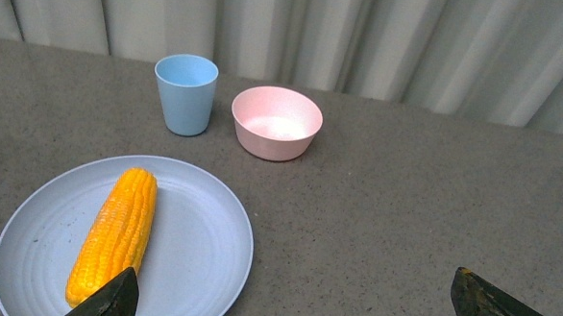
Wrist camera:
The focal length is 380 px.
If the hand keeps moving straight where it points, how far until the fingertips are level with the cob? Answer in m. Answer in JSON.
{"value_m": 0.183}
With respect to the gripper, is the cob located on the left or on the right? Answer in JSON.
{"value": "left"}
